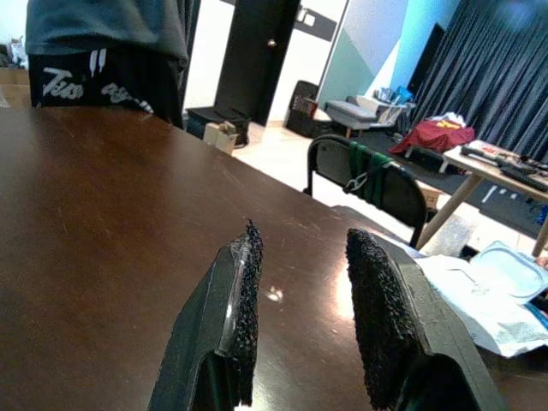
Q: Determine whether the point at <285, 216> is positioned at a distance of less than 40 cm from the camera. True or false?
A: false
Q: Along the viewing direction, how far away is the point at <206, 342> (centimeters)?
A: Roughly 6.9 cm.
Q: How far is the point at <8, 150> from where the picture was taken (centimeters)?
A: It's 46.3 cm away.
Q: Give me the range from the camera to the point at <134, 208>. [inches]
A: About 16.7 in.
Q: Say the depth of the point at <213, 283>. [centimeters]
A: Its depth is about 8.4 cm.
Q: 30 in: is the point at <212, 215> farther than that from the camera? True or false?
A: false
